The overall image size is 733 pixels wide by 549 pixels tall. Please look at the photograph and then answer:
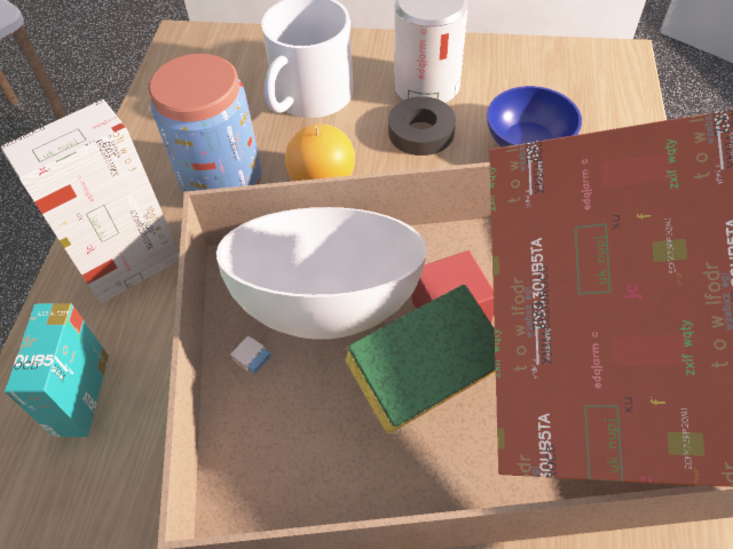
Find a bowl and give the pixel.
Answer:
(322, 268)

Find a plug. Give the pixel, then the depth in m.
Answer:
(251, 355), 0.563 m

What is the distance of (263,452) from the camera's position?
52.5 cm

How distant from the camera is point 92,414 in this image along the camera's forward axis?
0.547 metres

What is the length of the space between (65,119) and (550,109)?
47.7cm

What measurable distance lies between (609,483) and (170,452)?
0.319m

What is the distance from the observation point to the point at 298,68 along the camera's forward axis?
0.695 meters

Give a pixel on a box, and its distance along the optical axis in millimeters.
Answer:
[649,307], 409 millimeters

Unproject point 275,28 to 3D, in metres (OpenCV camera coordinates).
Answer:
(-0.099, -0.269, 0.734)

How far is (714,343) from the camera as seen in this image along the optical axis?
390mm

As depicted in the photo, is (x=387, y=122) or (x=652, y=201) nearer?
(x=652, y=201)

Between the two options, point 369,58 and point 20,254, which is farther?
point 20,254

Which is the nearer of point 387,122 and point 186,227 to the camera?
point 186,227

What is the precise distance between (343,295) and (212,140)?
0.745 ft

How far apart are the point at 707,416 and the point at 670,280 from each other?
0.264 ft

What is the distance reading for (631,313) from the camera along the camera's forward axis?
1.354 feet

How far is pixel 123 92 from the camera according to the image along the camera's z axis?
2068 millimetres

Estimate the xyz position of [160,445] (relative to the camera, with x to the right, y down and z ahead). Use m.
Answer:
(-0.163, 0.136, 0.534)

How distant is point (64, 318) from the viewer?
505 millimetres

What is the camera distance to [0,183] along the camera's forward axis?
1858mm
